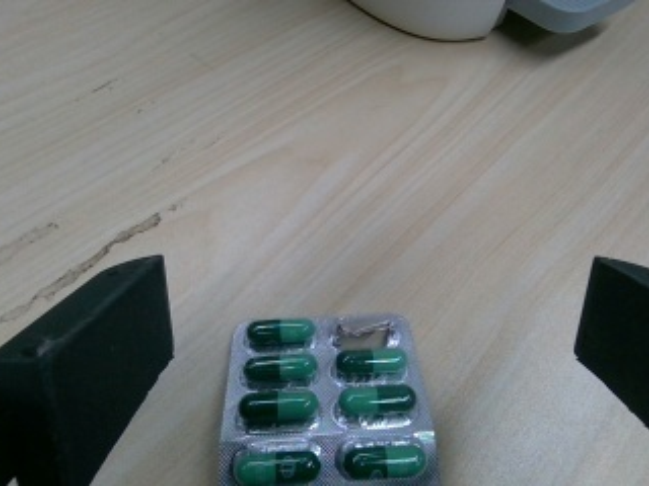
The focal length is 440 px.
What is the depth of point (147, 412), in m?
0.131
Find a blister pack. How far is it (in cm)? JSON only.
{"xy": [327, 424], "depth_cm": 12.3}
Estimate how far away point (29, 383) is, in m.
0.057
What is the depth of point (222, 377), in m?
0.138
